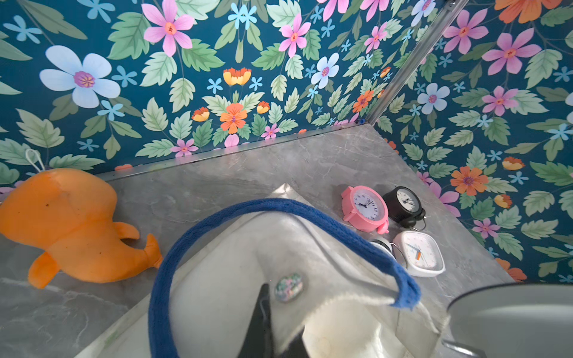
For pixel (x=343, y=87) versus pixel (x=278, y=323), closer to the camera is pixel (x=278, y=323).
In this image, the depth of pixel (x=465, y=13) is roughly 22 inches.
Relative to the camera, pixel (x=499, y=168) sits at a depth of 22 inches.
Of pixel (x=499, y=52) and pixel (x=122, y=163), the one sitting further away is pixel (x=499, y=52).
